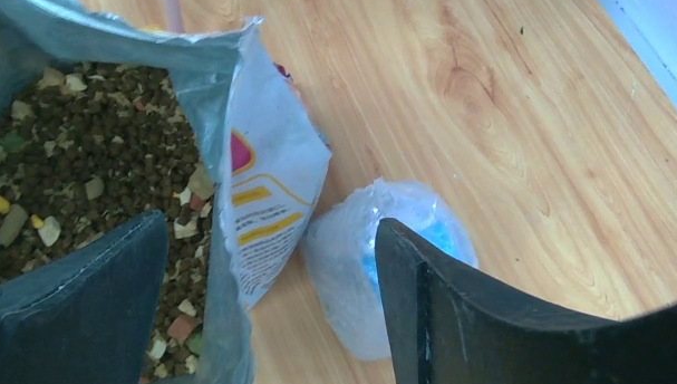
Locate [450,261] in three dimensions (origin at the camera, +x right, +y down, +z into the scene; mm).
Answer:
(24, 15, 107)

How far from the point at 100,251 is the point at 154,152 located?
22.1cm

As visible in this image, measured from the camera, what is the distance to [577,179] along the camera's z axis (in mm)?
426

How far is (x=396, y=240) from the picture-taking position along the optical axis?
0.399 feet

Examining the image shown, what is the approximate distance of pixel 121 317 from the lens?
0.11 m

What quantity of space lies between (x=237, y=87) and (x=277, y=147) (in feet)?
0.20

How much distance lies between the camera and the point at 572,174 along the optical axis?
0.43m

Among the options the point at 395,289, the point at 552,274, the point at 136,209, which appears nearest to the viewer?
the point at 395,289

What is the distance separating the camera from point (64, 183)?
0.28 m

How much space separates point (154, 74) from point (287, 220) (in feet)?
0.48

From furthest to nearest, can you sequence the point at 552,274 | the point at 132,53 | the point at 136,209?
the point at 552,274 > the point at 136,209 > the point at 132,53

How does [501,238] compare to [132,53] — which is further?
[501,238]

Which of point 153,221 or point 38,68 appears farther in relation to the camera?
point 38,68

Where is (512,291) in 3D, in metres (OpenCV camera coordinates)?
(0.031, 0.018, 0.091)

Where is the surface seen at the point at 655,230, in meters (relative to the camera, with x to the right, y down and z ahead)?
(0.256, 0.031, 0.418)

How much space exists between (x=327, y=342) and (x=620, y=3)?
410mm

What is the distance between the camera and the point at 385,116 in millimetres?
433

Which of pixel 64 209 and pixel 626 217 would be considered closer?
pixel 64 209

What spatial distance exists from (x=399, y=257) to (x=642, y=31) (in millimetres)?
462

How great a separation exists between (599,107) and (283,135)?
0.36 meters

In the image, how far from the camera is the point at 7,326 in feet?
0.21

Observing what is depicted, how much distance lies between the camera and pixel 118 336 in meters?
0.10

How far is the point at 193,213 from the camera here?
0.32 m
